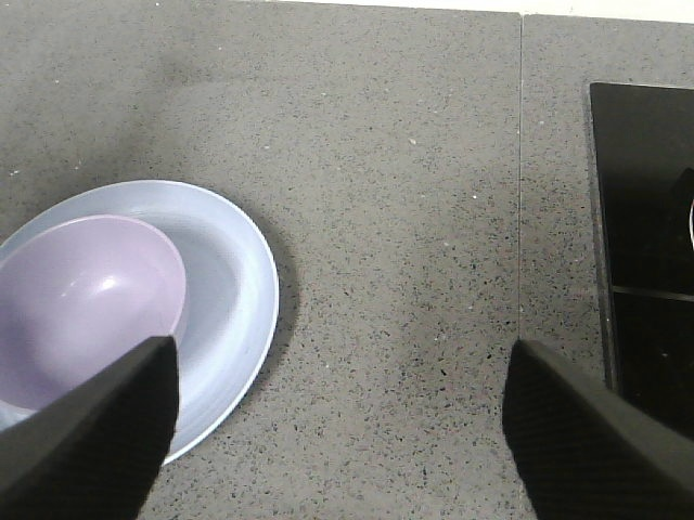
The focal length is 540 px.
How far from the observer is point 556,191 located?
1.441 feet

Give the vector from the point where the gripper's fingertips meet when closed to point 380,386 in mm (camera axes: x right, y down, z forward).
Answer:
(20, 64, 237)

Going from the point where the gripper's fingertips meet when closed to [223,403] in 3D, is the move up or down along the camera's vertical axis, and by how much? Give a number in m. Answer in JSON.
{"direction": "down", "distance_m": 0.070}

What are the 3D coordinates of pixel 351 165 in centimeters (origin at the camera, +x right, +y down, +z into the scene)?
(0.2, -7.0, 46.7)

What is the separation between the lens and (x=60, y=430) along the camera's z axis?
0.255 feet

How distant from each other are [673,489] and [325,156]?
428mm

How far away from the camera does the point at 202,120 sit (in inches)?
20.07

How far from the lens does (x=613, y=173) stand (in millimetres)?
442

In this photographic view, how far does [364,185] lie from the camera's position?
1.490 ft

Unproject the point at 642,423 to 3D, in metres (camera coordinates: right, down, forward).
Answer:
(0.046, 0.028, 0.085)

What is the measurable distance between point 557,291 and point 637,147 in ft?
0.533

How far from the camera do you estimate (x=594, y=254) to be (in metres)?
0.405

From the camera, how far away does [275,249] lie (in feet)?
1.385

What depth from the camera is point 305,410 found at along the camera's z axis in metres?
0.351

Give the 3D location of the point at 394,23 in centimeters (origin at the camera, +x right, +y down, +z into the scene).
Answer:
(4.8, -23.8, 57.7)

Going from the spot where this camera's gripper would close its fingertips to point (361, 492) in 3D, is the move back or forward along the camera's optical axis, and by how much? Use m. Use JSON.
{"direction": "forward", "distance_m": 0.202}

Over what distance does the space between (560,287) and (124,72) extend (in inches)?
18.55

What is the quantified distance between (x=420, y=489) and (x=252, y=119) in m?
0.349

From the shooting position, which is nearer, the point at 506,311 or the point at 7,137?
the point at 506,311

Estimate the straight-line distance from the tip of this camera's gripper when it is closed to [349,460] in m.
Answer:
0.236

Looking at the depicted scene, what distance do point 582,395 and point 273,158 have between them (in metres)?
0.412

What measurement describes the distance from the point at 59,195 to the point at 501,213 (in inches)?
14.79

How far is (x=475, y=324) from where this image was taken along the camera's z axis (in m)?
0.378

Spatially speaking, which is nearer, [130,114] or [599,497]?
[599,497]

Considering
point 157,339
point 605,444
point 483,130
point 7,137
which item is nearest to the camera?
point 605,444

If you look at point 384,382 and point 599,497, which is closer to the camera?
point 599,497

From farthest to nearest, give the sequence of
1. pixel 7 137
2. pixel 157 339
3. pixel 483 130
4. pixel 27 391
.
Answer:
pixel 7 137, pixel 483 130, pixel 27 391, pixel 157 339
